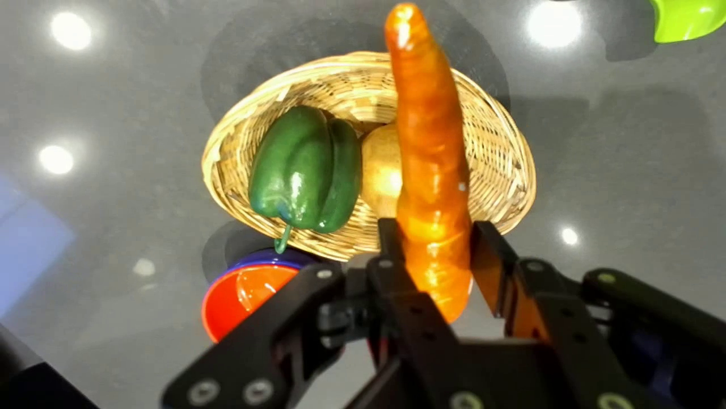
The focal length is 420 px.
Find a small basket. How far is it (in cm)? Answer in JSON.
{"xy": [346, 94], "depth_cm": 32.3}
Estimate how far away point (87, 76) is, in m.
0.332
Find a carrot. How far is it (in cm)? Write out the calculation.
Location: (431, 153)
Edges: (401, 164), (466, 160)
Size in pixels = sqrt((466 - 401)^2 + (164 - 160)^2) = 65 px
Real size ≈ 2.4 cm
Distance from the camera = focal length * real size / size in pixels = 420 * 2.4 / 65 = 15.5 cm
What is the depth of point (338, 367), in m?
0.538
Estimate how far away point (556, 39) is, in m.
0.316
